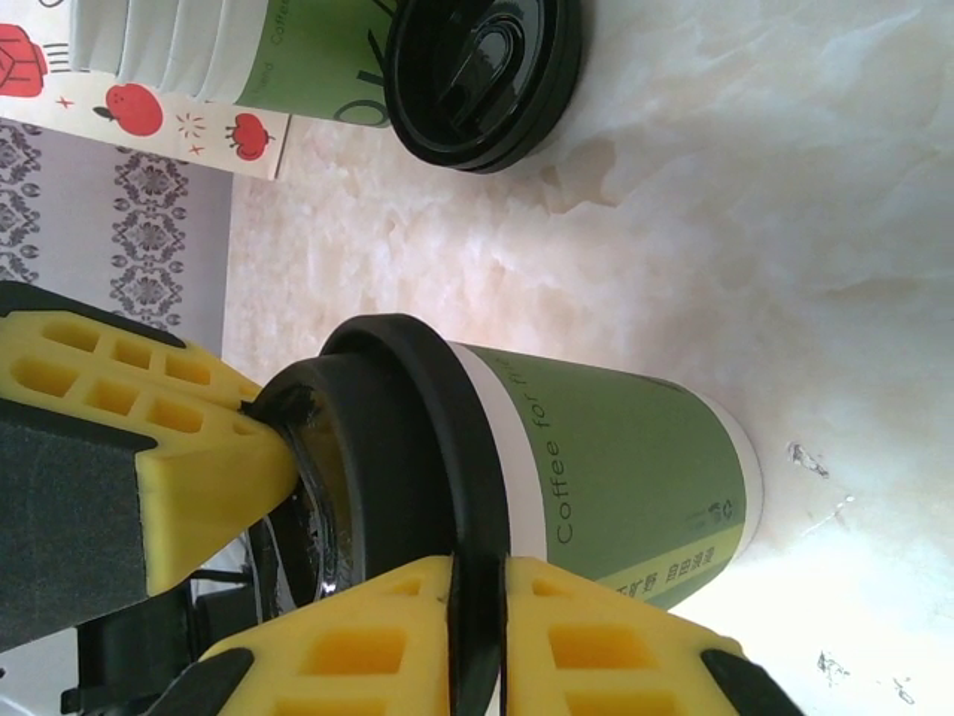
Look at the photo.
Next target the cup at (306, 58): what gripper-frame move gets the fingertips there, in mm?
left 76, then up 82, then forward 223
Give me the side offset to the black lid at (482, 73), measured from the fingertips. [mm]
right 2
In the wrist-mounted camera's picture, how far above or below the tool's aim does the black lid at (482, 73) appear, in mm?
up 76
How much does the wrist need to advance for the fingertips to be even with the black lid at (482, 73), in mm?
200
